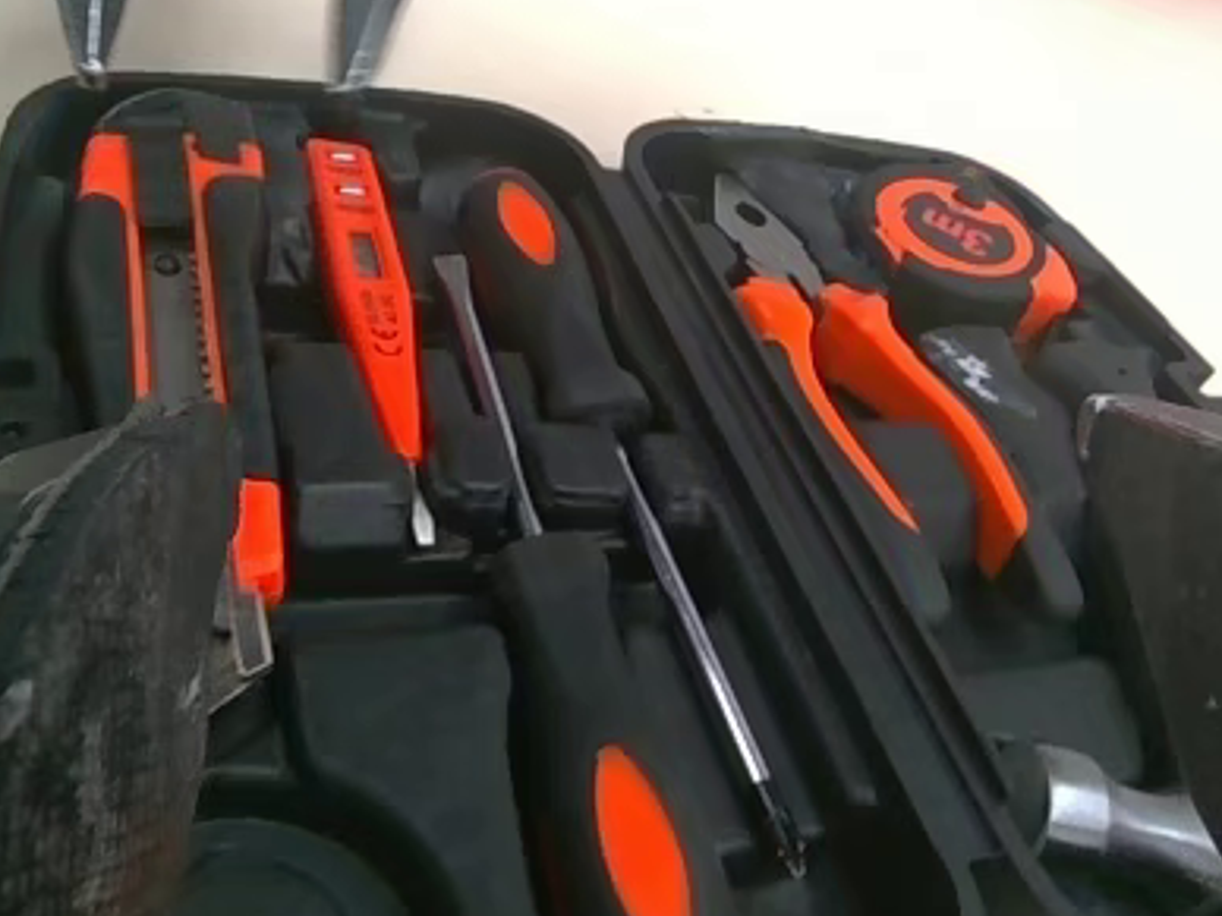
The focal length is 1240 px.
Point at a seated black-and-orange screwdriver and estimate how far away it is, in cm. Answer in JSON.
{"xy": [171, 209], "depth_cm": 25.5}
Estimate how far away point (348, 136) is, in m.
0.31
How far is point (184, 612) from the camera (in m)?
0.09
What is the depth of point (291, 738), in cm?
18.2
